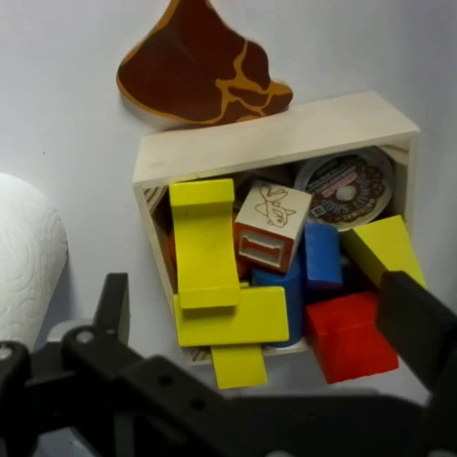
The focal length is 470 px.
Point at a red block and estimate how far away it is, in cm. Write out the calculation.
Position in the image: (355, 354)
Edge pixels: (339, 298), (359, 377)
Size in the image = √((359 − 339)² + (377 − 298)²) = 81 px
True size ≈ 4.3 cm
Depth = focal length × true size ÷ size in the image = 470 × 4.3 ÷ 81 = 25.0 cm
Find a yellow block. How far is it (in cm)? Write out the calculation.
Position in the image: (377, 245)
Edge pixels: (360, 267), (412, 249)
Size in the image = √((412 − 360)² + (267 − 249)²) = 55 px
True size ≈ 2.7 cm
Depth = focal length × true size ÷ size in the image = 470 × 2.7 ÷ 55 = 23.1 cm
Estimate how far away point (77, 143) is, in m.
0.275
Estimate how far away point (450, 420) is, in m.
0.078
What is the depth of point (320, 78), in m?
0.248
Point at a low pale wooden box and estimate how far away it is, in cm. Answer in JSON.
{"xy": [346, 122], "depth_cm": 22.3}
